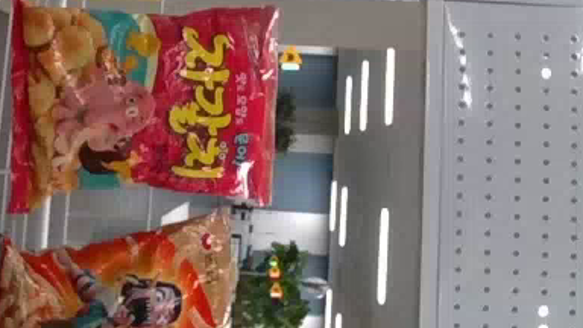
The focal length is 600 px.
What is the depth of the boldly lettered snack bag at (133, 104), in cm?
49.4
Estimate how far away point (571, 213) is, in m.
0.518
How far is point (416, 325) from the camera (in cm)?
51.9
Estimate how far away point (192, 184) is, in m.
0.496
